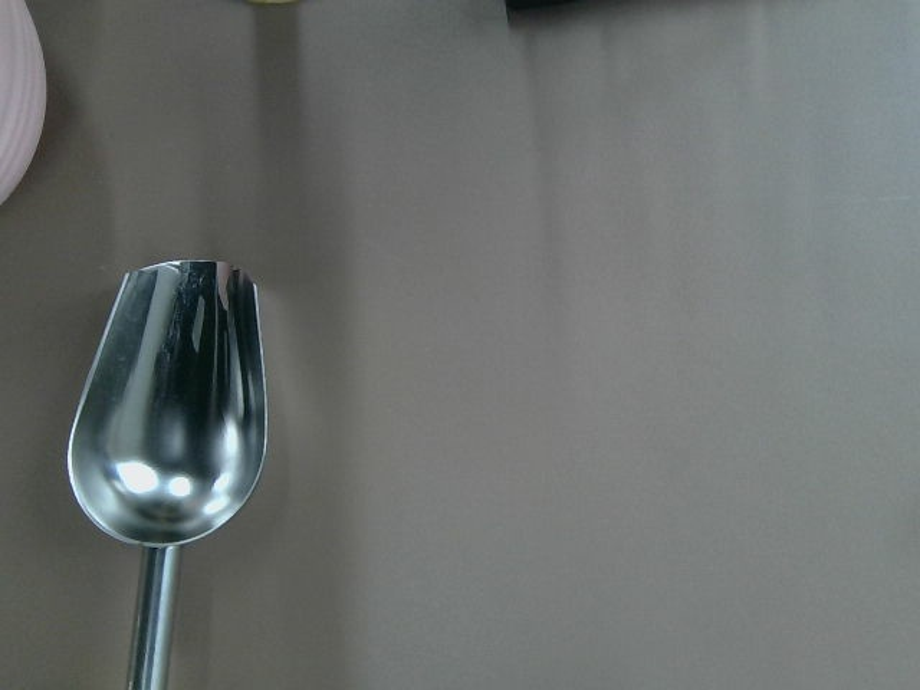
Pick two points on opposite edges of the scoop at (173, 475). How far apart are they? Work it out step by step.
Physical span ≈ 9.1 cm
Edges: (69, 440), (246, 500)
Apparent span = √((246 − 69)² + (500 − 440)²) = 187 px
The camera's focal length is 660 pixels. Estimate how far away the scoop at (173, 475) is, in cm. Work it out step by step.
Distance = focal length × physical span / apparent span = 660 × 9.1 / 187 = 32.1 cm
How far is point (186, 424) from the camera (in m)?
0.332
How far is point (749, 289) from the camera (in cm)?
36.4
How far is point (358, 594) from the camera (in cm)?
36.6
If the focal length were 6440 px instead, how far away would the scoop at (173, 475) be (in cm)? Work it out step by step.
Distance = focal length × physical span / apparent span = 6440 × 9.1 / 187 = 313.4 cm
